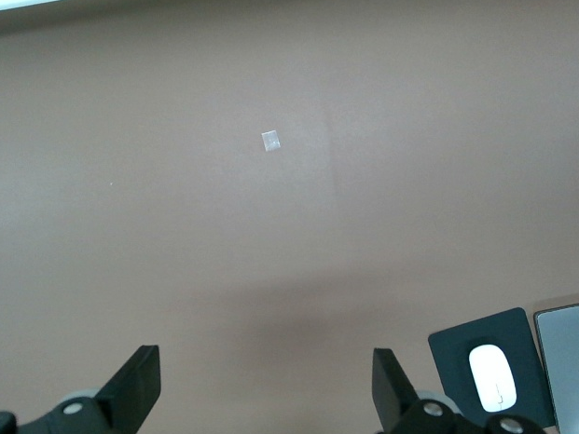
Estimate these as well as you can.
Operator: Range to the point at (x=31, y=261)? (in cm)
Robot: 62.1 centimeters.
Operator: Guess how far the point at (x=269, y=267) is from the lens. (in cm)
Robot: Somewhere near 59.9 centimeters.
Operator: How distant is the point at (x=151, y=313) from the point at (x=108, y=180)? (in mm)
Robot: Around 237 millimeters.
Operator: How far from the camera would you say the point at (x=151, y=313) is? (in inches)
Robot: Looks like 24.2 inches.
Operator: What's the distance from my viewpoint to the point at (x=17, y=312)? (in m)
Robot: About 0.627 meters from the camera.
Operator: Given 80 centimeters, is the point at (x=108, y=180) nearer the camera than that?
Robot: Yes.
